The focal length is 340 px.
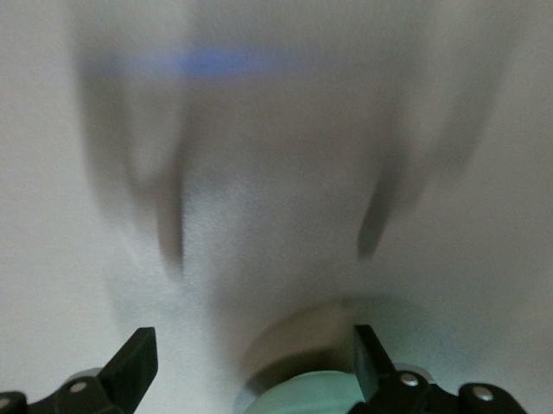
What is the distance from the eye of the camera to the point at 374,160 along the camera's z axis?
0.453ft

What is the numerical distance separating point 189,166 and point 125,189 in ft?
0.094

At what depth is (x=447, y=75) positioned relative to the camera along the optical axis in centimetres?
12.2

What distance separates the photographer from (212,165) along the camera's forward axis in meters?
0.133

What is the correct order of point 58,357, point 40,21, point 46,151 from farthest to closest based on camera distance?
point 58,357 > point 46,151 > point 40,21

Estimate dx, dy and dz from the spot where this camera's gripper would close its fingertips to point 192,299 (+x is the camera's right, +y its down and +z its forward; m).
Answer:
(-0.033, -0.013, 0.007)

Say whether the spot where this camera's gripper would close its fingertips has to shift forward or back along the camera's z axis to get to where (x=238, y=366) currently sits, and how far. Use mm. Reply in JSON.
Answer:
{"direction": "forward", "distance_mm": 40}

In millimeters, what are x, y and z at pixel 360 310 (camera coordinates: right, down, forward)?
(45, 56, 185)

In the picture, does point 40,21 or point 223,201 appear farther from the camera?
point 223,201

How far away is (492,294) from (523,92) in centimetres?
11.5

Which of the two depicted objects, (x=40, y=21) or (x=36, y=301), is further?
(x=36, y=301)

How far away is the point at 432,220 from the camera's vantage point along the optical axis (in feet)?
0.516

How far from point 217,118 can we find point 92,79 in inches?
1.70

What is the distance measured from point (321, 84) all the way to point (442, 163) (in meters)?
0.064

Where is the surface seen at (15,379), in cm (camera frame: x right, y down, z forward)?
(-15.3, 9.9, 19.3)

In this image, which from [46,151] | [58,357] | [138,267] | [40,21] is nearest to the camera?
[40,21]

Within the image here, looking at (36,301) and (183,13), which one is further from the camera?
(36,301)

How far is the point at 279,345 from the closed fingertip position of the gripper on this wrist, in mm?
39

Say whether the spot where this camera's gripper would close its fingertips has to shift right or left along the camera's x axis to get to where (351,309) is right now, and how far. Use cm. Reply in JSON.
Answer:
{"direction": "right", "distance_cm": 5.1}

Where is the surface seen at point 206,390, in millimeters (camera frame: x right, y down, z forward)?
(-47, 117, 214)

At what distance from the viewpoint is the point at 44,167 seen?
12.7 cm

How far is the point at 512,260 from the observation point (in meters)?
0.176

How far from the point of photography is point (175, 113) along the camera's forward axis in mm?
121

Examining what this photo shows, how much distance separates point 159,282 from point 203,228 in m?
0.040

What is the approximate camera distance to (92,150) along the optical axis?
0.412ft

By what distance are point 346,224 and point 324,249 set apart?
0.67 inches

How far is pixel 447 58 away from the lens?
0.390 ft
